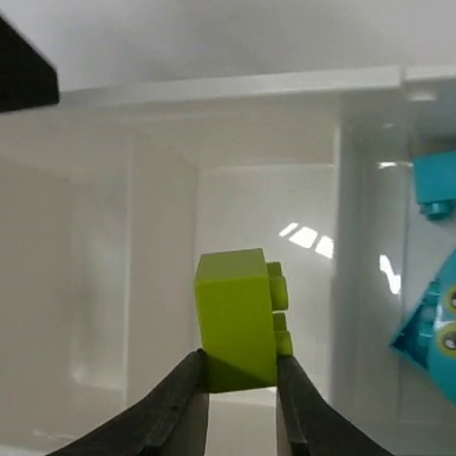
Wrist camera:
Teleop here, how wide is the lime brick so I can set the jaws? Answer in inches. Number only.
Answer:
0.9
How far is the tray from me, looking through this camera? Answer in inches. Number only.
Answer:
7.2
